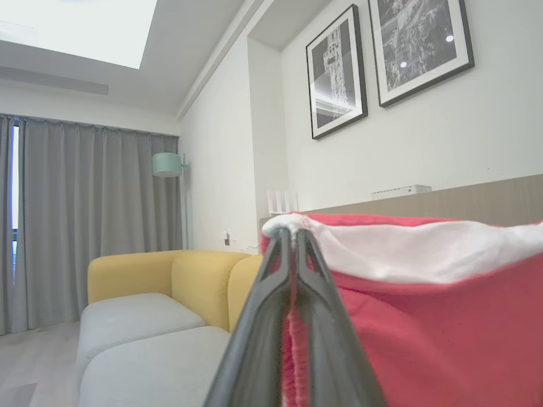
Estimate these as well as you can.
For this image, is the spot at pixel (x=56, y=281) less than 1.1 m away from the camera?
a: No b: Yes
a

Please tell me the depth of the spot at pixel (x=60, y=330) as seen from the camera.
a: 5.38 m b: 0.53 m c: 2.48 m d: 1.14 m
c

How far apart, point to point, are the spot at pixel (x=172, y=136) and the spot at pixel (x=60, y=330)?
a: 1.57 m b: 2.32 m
b

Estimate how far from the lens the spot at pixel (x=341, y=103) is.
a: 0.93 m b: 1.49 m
b

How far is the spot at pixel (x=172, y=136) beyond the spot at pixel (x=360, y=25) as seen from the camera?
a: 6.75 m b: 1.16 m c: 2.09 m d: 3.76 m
c

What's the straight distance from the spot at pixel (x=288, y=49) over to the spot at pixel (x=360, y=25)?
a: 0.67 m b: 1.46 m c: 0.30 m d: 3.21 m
a

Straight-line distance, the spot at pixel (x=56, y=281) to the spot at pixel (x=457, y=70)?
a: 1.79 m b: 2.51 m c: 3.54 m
c

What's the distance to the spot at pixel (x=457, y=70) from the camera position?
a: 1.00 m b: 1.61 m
a

